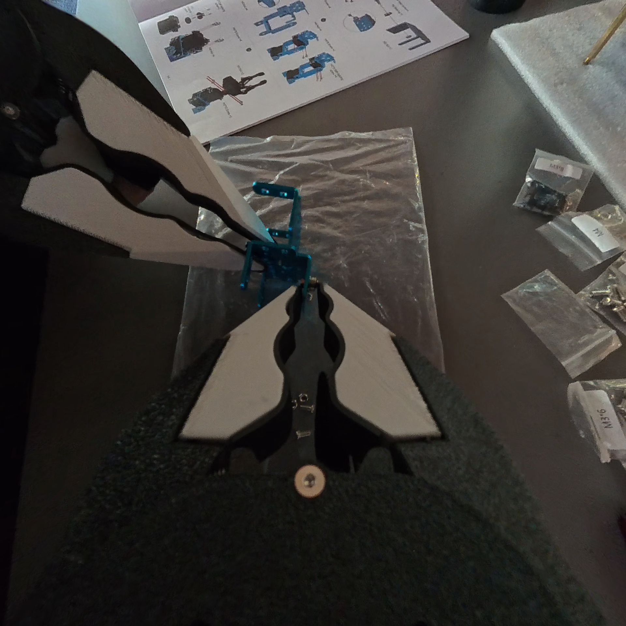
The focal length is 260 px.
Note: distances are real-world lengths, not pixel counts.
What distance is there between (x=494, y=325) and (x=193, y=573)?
0.19 metres

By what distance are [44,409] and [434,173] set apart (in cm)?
32.8

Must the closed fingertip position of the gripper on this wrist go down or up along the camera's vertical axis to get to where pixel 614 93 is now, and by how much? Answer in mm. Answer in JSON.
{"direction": "up", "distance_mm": 163}

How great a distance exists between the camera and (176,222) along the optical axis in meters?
0.12

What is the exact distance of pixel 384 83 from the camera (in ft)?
0.80

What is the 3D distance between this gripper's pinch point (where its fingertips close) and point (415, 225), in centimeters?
10.2

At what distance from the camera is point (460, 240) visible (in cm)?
18.9

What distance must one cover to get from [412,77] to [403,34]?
6.1 cm

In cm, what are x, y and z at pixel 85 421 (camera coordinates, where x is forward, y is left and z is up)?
(17.0, 14.7, -7.0)

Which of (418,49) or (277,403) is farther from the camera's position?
(418,49)

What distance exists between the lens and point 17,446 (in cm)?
16.4

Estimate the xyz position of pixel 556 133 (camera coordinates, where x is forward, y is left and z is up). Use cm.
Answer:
(21.1, -19.6, 14.4)

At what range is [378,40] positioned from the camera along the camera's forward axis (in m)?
0.26

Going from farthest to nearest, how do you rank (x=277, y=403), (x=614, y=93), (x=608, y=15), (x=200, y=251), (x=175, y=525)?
(x=608, y=15) → (x=614, y=93) → (x=200, y=251) → (x=277, y=403) → (x=175, y=525)

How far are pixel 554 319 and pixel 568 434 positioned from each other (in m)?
0.07

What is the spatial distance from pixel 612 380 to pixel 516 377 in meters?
0.05

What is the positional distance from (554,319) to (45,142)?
28.6cm

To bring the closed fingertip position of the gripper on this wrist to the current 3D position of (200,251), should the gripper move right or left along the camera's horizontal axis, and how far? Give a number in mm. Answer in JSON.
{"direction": "left", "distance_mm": 55}

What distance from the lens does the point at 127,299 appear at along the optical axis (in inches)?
7.69

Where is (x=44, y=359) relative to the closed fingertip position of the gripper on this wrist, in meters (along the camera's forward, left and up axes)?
(0.033, 0.188, -0.048)

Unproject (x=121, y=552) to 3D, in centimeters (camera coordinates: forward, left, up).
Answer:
(4.3, 3.1, -3.9)

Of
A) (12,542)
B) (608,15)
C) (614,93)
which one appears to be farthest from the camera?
(608,15)

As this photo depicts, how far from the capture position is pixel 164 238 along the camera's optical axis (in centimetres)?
12.5

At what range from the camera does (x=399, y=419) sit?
0.221ft

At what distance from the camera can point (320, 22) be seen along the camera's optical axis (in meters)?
0.28

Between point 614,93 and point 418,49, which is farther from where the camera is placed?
point 418,49

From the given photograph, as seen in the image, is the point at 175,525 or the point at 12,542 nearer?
the point at 175,525
